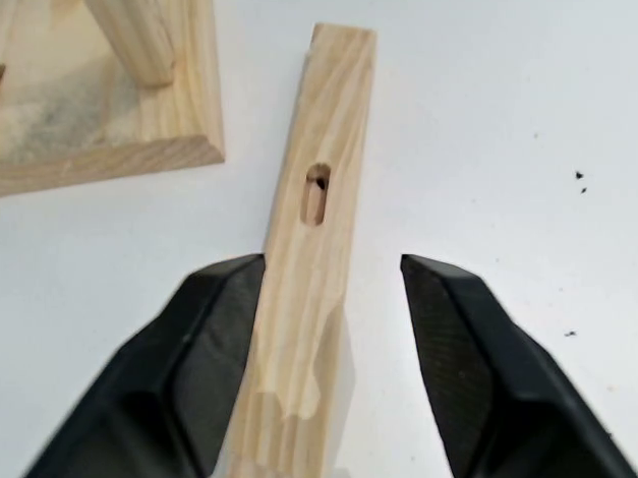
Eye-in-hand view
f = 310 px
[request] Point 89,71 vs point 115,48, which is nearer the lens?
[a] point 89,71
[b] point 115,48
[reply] [b] point 115,48
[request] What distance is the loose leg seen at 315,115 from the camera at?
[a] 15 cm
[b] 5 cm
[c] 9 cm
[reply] [a] 15 cm
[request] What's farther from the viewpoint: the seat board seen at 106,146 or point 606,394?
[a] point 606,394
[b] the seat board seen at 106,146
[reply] [b] the seat board seen at 106,146
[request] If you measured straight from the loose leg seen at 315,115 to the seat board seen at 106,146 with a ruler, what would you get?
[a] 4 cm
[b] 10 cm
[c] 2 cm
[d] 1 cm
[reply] [b] 10 cm
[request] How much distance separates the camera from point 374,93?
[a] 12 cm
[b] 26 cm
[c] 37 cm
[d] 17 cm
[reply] [d] 17 cm
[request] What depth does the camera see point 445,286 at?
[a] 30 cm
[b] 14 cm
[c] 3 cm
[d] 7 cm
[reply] [d] 7 cm
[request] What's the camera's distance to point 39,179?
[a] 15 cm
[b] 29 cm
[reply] [a] 15 cm
